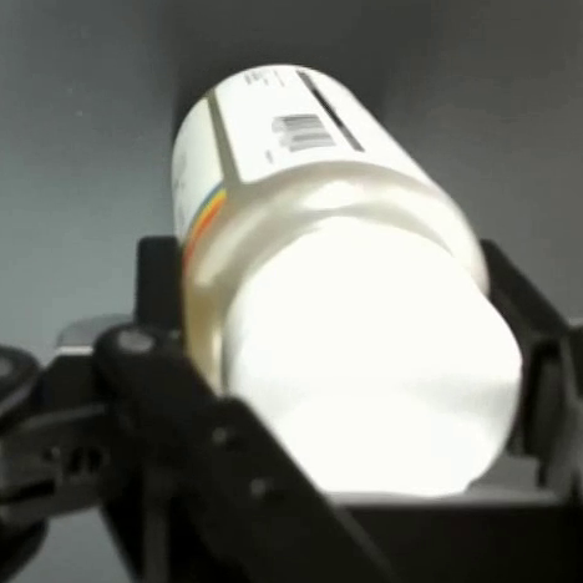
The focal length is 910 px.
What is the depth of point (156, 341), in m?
0.125
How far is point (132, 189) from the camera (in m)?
0.231
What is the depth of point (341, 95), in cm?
19.5
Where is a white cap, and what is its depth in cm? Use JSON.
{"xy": [370, 345], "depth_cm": 12.8}
